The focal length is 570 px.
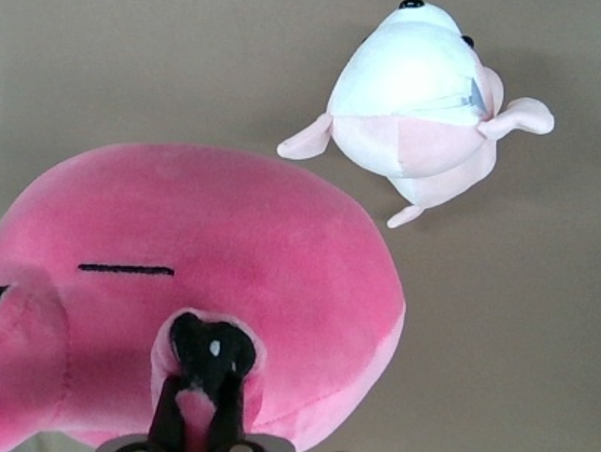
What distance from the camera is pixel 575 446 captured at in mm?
535

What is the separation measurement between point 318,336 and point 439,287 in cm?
37.3

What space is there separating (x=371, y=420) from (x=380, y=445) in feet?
0.093

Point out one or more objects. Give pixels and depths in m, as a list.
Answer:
- dark-tipped nub [208,352]: 0.151 m

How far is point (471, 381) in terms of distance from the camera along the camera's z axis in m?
0.554

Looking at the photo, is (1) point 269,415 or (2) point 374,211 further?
(2) point 374,211

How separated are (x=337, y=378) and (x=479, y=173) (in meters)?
0.332

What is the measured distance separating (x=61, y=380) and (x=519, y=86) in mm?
429

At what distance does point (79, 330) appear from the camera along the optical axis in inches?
6.84

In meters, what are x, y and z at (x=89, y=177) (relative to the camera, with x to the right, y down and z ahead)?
(-0.076, -0.017, 0.199)

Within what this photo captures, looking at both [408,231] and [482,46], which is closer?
[482,46]

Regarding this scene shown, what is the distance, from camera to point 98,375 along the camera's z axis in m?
0.171

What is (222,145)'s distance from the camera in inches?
23.21

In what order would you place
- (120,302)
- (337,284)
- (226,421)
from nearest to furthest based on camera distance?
(226,421) → (120,302) → (337,284)

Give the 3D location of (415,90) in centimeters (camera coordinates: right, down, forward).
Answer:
(6.7, -8.0, 34.3)

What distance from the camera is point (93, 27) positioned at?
0.612 metres

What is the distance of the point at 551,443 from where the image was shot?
54.1 centimetres

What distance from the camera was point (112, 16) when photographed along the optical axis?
60.0cm
